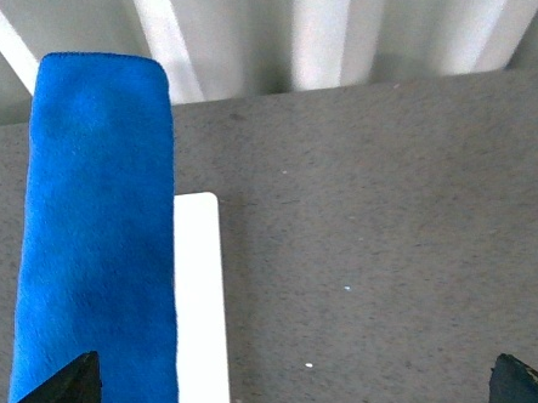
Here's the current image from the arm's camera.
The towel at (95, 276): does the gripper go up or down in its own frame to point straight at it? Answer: down
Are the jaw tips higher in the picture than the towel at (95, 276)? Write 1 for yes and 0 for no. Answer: 0
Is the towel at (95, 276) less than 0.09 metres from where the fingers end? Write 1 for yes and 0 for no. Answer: 0
